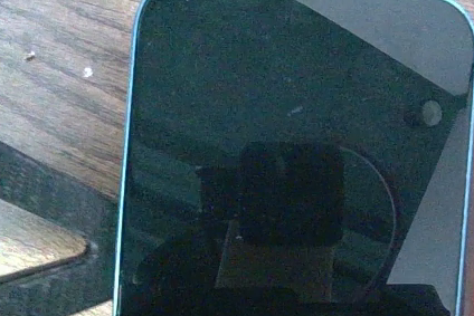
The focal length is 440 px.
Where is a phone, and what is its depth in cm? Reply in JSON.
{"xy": [302, 121], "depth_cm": 9.2}
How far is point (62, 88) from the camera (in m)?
0.14
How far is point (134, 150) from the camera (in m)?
0.09
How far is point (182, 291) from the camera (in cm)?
9.0
